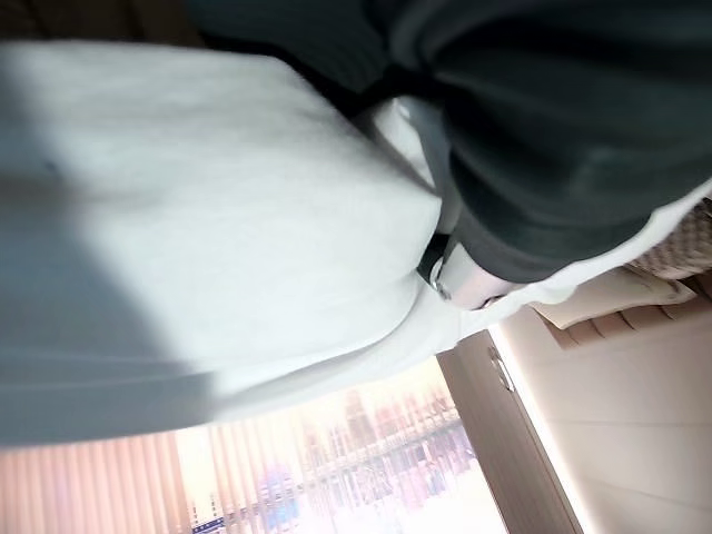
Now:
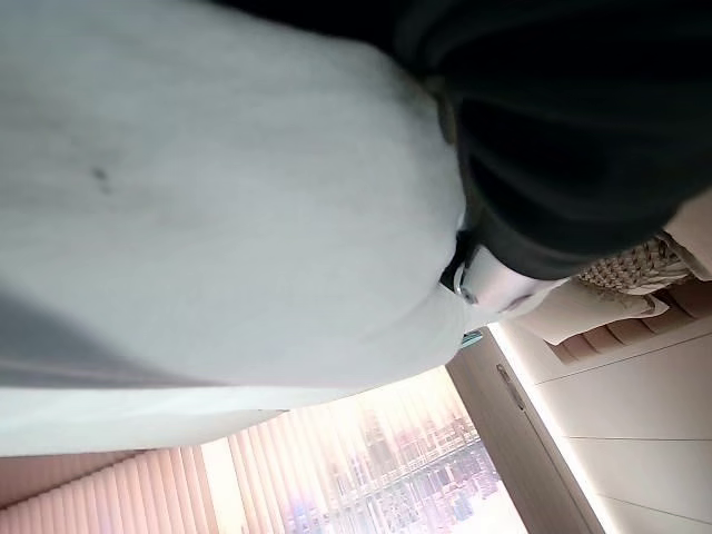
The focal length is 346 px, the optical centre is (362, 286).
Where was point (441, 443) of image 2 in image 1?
[420, 420]
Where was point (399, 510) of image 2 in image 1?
[375, 483]
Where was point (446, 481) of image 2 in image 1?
[422, 457]
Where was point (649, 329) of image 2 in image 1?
[666, 316]
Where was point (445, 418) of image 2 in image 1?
[427, 398]
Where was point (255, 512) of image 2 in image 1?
[226, 480]
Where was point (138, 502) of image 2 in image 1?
[96, 465]
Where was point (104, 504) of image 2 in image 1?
[57, 466]
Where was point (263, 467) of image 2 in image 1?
[236, 435]
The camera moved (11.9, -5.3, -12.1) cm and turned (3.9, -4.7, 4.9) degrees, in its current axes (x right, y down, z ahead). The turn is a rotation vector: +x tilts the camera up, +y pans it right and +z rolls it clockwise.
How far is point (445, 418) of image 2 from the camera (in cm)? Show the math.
In image 1: (427, 398)
Lens distortion: small
Without the rotation = (427, 398) rotated by (-3.9, 4.7, -4.9) degrees = (470, 420)
Shift in x = 470 - 445 = 25 px
Pixels from centre = 470 - 362 = 108 px
Depth = (focal length * move right - pixels from centre * move ahead) / shift = (346 * 11.9 - 108 * (-12.1)) / 25 = (4117.4 - (-1306.8)) / 25 = 5424.2 / 25 = 217.0 cm
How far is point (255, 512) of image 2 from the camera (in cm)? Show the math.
In image 1: (226, 480)
Lens distortion: small
Without the rotation = (226, 480) rotated by (-3.9, 4.7, -4.9) degrees = (271, 516)
Shift in x = 271 - 255 = 16 px
Pixels from centre = 271 - 362 = -91 px
Depth = (focal length * move right - pixels from centre * move ahead) / shift = (346 * 11.9 - (-91) * (-12.1)) / 16 = (4117.4 - 1101.1) / 16 = 3016.3 / 16 = 188.5 cm
